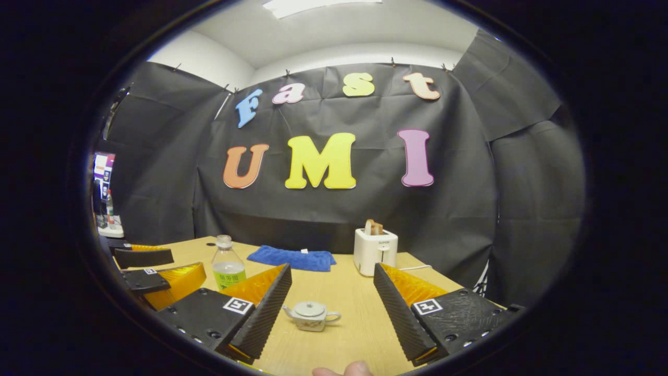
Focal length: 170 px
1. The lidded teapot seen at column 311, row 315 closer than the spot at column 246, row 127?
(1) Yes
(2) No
1
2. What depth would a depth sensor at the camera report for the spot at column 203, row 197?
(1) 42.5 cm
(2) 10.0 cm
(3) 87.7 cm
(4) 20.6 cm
3
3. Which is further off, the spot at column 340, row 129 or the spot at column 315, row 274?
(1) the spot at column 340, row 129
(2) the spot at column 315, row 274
1
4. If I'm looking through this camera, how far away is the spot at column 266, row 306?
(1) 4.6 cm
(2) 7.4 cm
2
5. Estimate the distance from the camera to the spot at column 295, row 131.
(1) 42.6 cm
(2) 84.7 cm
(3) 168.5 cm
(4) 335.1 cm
2
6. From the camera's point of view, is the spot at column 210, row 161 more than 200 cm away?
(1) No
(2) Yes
1
